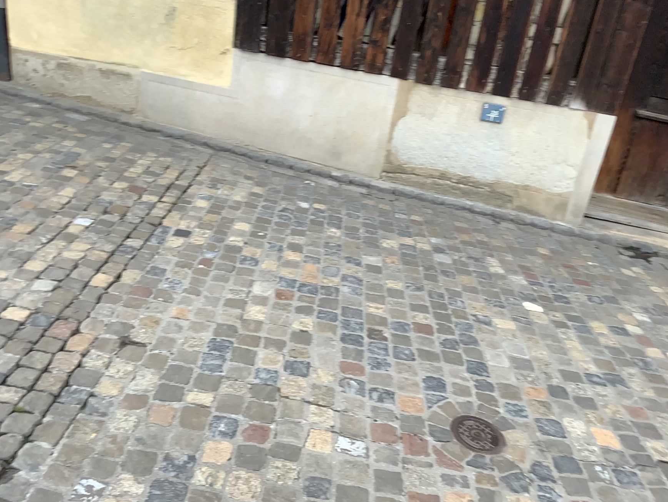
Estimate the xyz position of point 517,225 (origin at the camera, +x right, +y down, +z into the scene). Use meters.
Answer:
(1.29, -0.18, 4.30)

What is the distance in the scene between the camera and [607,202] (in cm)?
473

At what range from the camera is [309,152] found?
447cm

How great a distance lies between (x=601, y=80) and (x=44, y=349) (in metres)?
3.70

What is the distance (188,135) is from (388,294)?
90.6 inches

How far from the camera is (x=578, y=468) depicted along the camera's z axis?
202 centimetres

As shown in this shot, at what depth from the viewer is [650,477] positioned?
6.74 ft

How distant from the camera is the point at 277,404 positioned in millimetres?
2068

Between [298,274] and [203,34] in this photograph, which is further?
[203,34]

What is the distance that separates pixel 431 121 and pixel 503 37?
2.30 ft

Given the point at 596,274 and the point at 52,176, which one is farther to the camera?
the point at 596,274

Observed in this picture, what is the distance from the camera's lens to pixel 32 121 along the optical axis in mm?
4186

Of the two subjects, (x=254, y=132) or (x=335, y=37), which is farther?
(x=254, y=132)

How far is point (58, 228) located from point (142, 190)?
0.70 metres

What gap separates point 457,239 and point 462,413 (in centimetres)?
176

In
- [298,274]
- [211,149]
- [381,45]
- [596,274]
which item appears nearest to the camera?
[298,274]

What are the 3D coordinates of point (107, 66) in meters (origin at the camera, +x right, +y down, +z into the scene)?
(-1.62, -1.32, 4.41)

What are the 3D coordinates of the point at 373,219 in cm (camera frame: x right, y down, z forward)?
(25, -20, 387)

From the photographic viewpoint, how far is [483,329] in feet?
9.21

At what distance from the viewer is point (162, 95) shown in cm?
447

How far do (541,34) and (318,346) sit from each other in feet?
9.02

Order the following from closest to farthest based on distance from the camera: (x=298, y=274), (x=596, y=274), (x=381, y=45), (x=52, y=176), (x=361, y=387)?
(x=361, y=387)
(x=298, y=274)
(x=52, y=176)
(x=596, y=274)
(x=381, y=45)

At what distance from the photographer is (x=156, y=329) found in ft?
7.68
